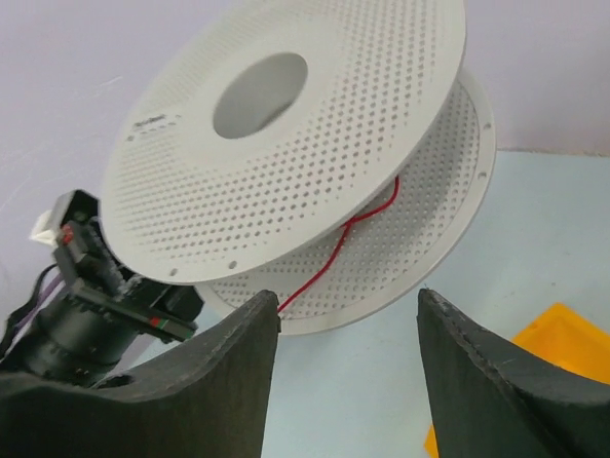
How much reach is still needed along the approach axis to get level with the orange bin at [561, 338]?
Estimated 115 millimetres.

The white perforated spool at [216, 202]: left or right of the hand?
Left, no doubt.

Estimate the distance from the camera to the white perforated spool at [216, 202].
The white perforated spool at [216, 202] sits about 177 millimetres away.

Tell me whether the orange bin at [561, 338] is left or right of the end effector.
right

